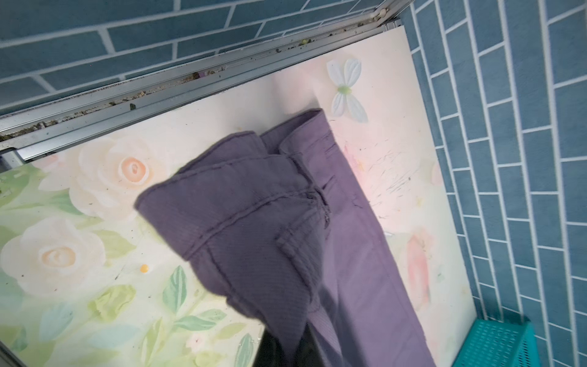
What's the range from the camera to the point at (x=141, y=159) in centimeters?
22.3
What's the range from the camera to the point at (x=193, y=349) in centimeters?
24.6
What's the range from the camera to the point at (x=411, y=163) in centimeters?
46.5
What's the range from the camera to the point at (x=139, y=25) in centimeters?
19.3
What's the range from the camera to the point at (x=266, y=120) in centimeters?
29.3
